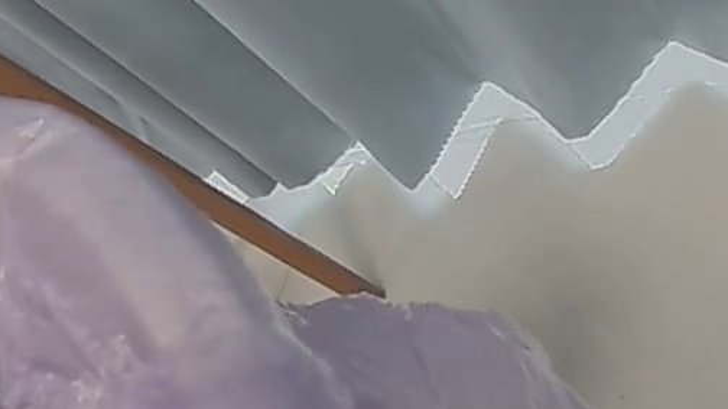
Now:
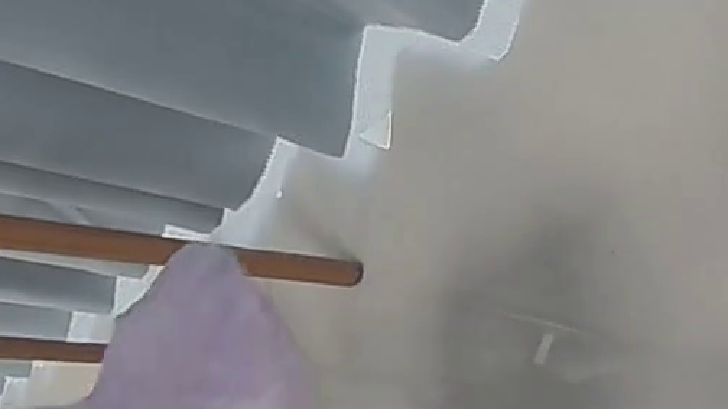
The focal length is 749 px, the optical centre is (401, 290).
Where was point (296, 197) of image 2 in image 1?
[349, 203]
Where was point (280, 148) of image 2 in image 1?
[356, 153]
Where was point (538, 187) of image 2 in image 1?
[578, 303]
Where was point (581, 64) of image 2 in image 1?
[667, 212]
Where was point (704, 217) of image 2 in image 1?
[716, 402]
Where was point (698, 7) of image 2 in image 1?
out of view
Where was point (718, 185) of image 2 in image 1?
out of view
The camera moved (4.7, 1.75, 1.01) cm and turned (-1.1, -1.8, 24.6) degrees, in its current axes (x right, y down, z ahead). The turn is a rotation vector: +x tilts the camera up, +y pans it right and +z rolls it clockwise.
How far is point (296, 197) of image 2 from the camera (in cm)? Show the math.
Match in image 1: (349, 203)
Lens distortion: small
Corrected for the turn = (349, 203) rotated by (1.1, 1.8, -24.6) degrees = (337, 214)
Shift in x = 337 - 296 = 41 px
Pixels from centre = 337 - 401 = -64 px
Depth = (focal length × move right - pixels from centre × move ahead) / shift = (749 × 4.7 - (-64) × 1.01) / 41 = (3520.3 - (-64.64)) / 41 = 3584.94 / 41 = 87.4 cm
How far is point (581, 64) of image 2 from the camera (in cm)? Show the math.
Match in image 1: (667, 212)
Lens distortion: too large to triangulate
Depth ≈ 61.3 cm
